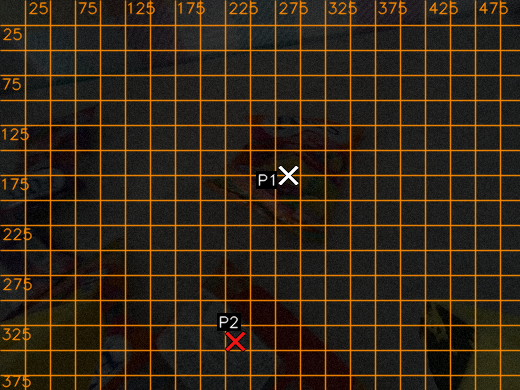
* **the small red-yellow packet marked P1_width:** 113 mm
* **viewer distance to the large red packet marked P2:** 249 mm
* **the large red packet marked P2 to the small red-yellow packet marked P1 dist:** 151 mm
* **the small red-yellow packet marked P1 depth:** 301 mm
